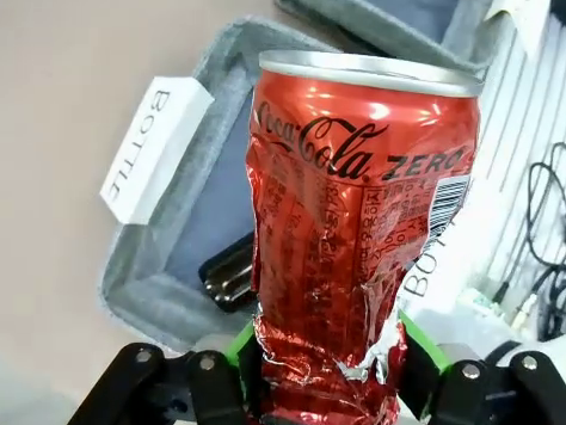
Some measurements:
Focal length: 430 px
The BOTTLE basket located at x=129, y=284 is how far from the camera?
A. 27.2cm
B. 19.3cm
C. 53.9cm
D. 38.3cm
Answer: D.
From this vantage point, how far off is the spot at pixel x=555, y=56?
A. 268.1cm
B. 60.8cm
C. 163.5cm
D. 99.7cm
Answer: B.
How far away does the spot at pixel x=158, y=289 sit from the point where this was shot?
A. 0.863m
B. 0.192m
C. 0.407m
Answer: C.
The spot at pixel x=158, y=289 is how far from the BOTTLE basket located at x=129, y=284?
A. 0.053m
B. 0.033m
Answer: B.
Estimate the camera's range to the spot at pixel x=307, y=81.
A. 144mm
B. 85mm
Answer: B.
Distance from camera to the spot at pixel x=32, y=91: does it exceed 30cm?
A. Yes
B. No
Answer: A.
